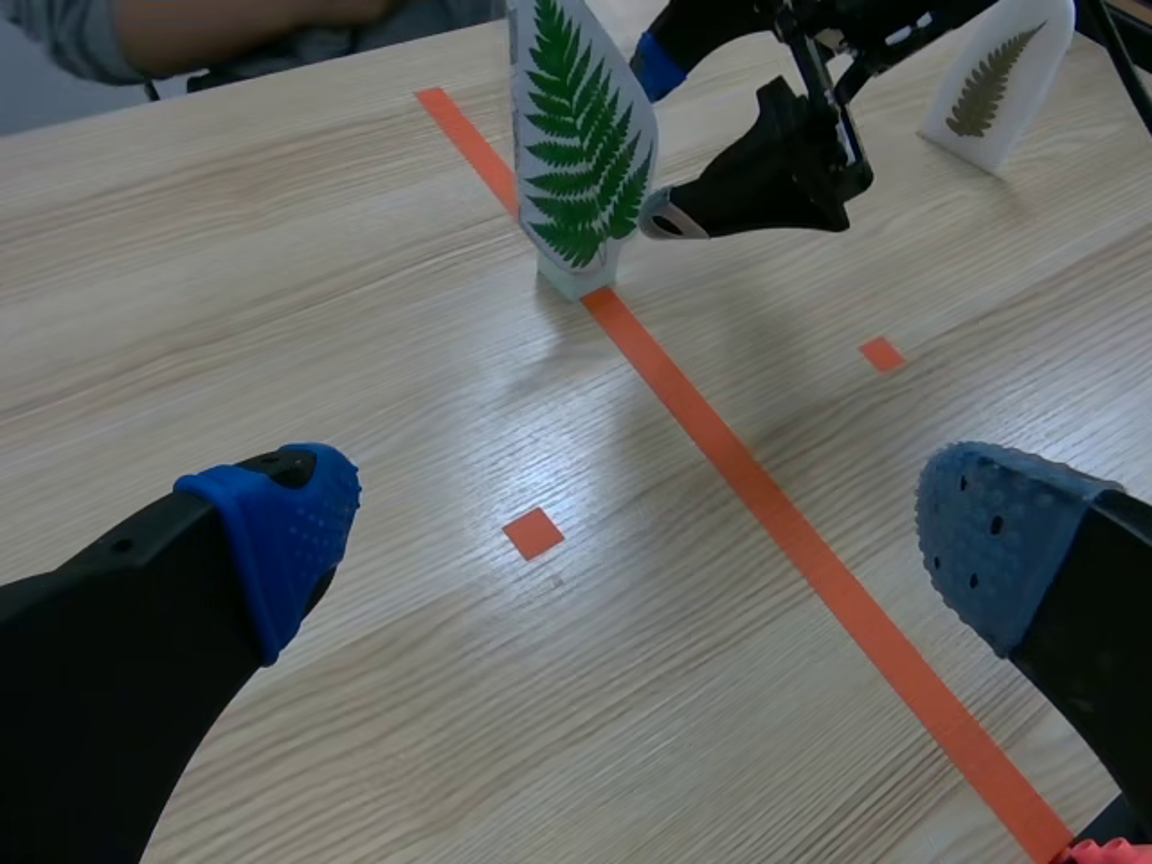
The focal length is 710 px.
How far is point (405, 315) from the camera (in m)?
0.35
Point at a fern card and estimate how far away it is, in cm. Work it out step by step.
Pixel: (580, 135)
Endpoints: (515, 151), (657, 143)
Size in pixels = sqrt((657 - 515)^2 + (151 - 143)^2) = 142 px
Physical size: about 5.9 cm
Depth = focal length * physical size / size in pixels = 710 * 5.9 / 142 = 29.5 cm
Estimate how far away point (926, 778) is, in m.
0.26
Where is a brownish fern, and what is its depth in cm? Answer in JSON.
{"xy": [989, 81], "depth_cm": 41.3}
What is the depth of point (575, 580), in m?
0.29
